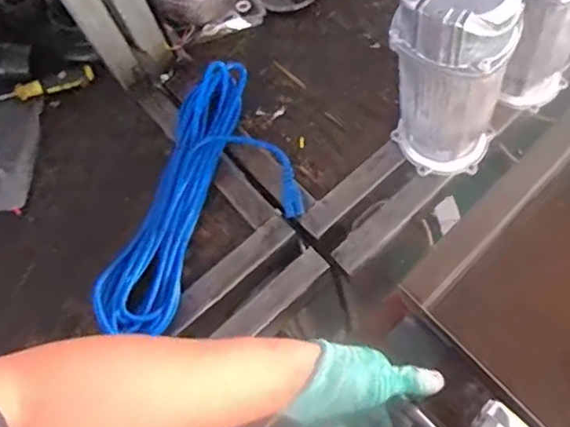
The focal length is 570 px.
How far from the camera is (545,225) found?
0.909 meters

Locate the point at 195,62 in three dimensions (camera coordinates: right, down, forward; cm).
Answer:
(-13.8, -23.9, 90.4)

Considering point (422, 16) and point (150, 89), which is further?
point (150, 89)

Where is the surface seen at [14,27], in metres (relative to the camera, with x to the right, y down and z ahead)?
(-0.400, -0.286, 0.903)

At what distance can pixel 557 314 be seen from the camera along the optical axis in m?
0.929

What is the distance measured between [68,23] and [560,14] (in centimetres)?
69.3

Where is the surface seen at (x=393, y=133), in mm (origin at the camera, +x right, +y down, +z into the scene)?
(154, -113, 789)

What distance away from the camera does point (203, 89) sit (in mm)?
811

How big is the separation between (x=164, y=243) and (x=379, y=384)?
32.7 centimetres

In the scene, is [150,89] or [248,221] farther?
[150,89]

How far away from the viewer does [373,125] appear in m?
0.811

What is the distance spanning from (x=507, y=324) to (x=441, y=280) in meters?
0.306

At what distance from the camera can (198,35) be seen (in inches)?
36.00

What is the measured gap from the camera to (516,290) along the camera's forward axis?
3.106 feet

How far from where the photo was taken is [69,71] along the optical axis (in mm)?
909

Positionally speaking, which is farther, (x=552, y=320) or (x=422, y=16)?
(x=552, y=320)

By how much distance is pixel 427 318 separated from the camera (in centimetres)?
67.4

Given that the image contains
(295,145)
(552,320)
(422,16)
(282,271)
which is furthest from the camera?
(552,320)

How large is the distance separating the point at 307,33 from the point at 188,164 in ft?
1.009

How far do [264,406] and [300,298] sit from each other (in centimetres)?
21.6

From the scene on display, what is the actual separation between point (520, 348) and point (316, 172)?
18.54 inches

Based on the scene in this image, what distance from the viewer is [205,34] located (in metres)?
0.917

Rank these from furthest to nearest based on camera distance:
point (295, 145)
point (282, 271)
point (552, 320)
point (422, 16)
point (552, 320) → point (295, 145) → point (282, 271) → point (422, 16)
